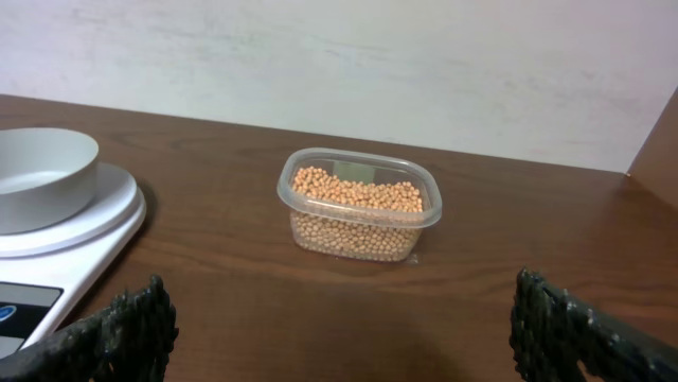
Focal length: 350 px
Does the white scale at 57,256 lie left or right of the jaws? Should be left.
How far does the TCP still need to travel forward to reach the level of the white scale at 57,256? I'd say 0.158 m.
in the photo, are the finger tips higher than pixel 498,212 No.
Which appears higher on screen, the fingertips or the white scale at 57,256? In the 2D image, the white scale at 57,256 appears higher than the fingertips.
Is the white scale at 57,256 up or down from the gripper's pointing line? It's down in the gripper's frame.
